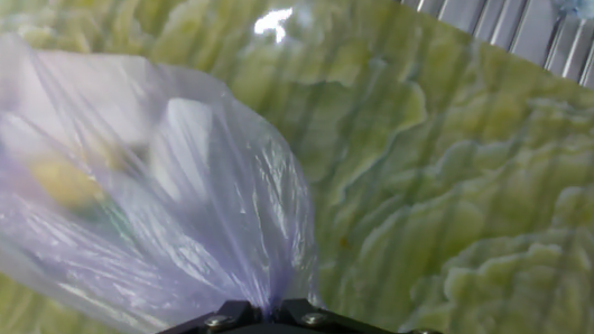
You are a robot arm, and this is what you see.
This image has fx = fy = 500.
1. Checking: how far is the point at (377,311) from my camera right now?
476 millimetres
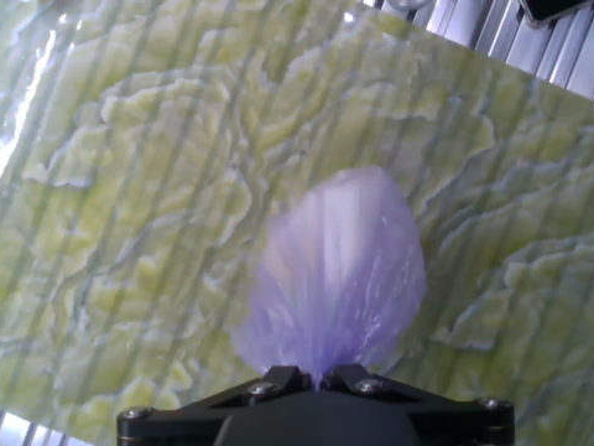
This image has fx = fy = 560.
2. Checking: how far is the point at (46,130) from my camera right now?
659 millimetres
